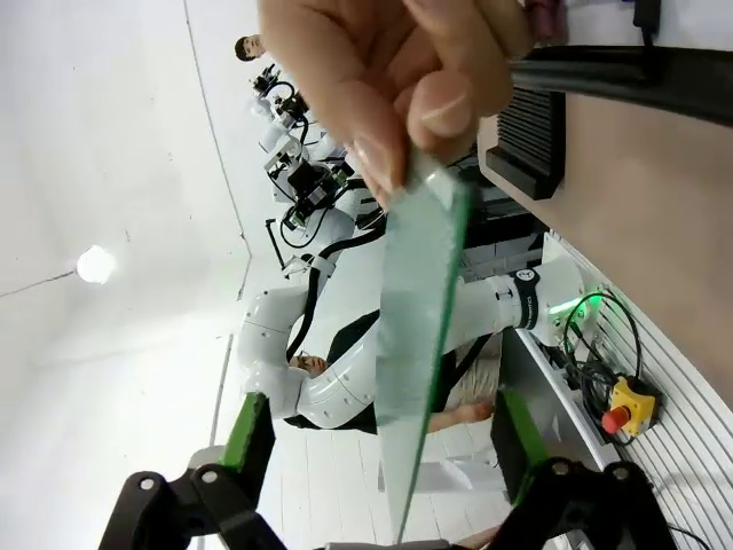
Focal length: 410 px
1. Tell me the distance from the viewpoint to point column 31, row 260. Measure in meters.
3.99 m
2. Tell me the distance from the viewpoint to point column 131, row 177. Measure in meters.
4.02 m
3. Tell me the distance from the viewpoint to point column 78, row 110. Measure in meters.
3.49 m
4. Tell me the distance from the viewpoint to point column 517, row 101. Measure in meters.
0.55 m
